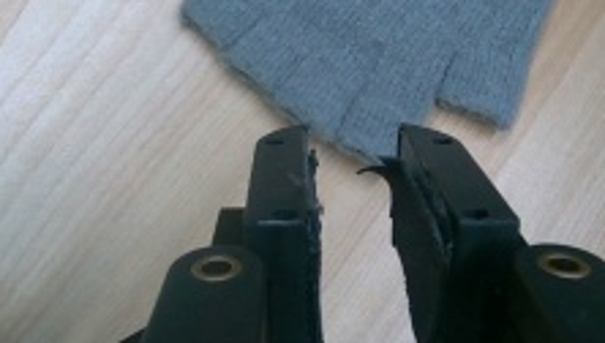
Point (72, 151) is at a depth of 0.188 m.
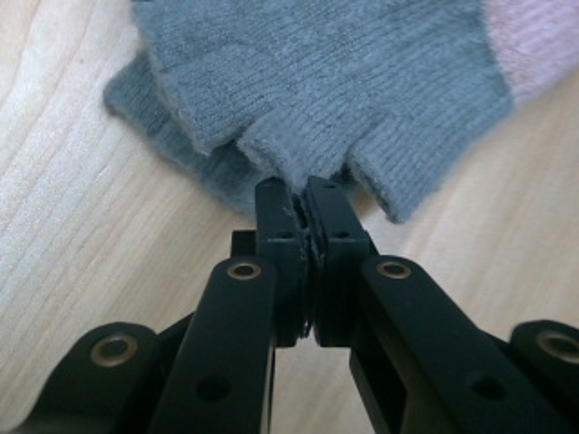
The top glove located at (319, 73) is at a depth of 0.135 m.
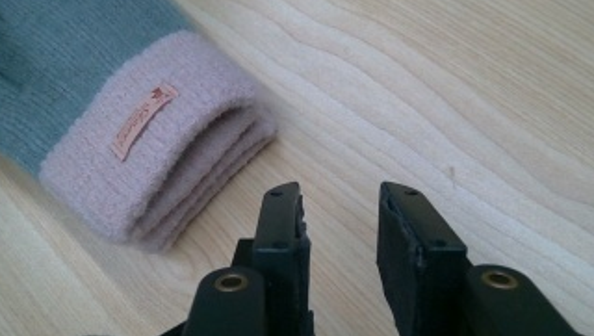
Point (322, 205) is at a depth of 0.169 m.
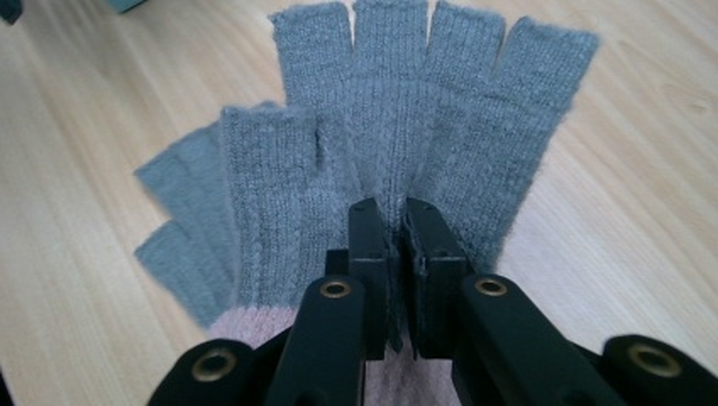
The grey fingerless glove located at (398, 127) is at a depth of 0.140 m.
